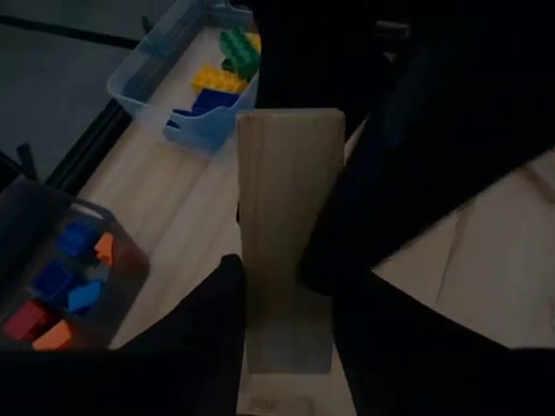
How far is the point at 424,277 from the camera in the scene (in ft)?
1.049

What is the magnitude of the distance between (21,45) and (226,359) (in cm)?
278.9

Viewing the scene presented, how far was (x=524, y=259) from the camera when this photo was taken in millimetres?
315

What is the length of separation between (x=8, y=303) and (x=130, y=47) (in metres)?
1.957

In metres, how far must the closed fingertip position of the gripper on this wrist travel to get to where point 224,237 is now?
0.262

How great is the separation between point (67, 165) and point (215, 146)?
0.181 metres

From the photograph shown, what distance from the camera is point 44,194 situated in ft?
1.111

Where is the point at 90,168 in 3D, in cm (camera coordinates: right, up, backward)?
(-22.1, 4.7, -42.9)

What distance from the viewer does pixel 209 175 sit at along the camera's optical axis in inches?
16.02

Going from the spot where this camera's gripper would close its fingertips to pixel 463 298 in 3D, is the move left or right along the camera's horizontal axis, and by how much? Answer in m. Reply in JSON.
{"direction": "right", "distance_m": 0.145}

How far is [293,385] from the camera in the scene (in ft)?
0.961

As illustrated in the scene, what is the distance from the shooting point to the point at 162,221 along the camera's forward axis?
15.21 inches

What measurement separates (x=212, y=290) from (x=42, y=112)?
2173 millimetres

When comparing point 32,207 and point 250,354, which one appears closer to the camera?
point 250,354

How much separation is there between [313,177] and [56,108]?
7.002 ft

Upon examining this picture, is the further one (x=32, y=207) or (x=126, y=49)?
(x=126, y=49)

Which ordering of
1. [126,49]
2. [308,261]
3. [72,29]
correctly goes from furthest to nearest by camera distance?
[72,29]
[126,49]
[308,261]

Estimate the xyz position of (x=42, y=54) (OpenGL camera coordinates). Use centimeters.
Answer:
(-136.4, 88.9, -208.1)

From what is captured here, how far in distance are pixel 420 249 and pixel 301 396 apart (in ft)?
0.521

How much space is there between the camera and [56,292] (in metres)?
0.329

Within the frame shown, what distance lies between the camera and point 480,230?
1.091ft

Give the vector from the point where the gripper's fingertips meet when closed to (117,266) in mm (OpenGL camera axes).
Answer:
(-140, -30, -201)

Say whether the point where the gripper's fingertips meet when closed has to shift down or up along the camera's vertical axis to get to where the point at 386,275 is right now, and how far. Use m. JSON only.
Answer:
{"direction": "down", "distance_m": 0.038}

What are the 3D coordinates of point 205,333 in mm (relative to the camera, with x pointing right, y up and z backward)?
(-12, -21, -62)

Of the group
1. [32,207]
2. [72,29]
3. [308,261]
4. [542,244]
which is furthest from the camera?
[72,29]

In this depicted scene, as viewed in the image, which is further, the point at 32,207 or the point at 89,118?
the point at 89,118

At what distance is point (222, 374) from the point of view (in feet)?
0.224
